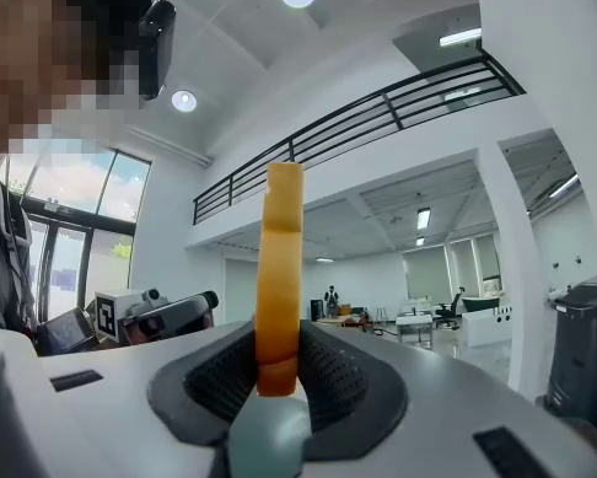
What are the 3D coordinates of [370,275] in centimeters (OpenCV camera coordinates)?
(279.0, 142.6, 701.5)

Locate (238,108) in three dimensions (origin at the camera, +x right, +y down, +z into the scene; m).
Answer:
(-1.445, -3.314, 3.946)

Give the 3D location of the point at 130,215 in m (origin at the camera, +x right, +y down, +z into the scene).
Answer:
(-3.843, -0.520, 3.273)

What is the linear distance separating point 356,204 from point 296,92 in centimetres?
259.2

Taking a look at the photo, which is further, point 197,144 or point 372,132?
point 197,144

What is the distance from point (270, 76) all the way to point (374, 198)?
3.66 meters

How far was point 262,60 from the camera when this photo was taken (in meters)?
3.23

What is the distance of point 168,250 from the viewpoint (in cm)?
377.8

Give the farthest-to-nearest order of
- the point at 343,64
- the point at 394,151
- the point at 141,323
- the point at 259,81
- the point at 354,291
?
the point at 354,291, the point at 259,81, the point at 343,64, the point at 394,151, the point at 141,323

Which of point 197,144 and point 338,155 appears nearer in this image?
point 338,155

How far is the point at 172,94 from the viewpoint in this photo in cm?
327.8

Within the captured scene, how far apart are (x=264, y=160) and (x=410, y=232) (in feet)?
14.21

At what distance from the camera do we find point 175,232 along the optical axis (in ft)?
12.99

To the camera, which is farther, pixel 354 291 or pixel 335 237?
pixel 354 291

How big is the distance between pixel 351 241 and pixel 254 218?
330.3 cm

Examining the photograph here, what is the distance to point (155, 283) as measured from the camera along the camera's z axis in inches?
133.43

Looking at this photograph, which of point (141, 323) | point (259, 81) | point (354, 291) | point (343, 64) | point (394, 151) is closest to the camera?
point (141, 323)

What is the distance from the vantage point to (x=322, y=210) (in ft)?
10.31

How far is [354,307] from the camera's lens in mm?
7053

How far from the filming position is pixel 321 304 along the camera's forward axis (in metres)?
7.50

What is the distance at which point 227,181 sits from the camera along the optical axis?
3749mm

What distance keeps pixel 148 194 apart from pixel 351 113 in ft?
15.06

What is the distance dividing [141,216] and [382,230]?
5.64 m
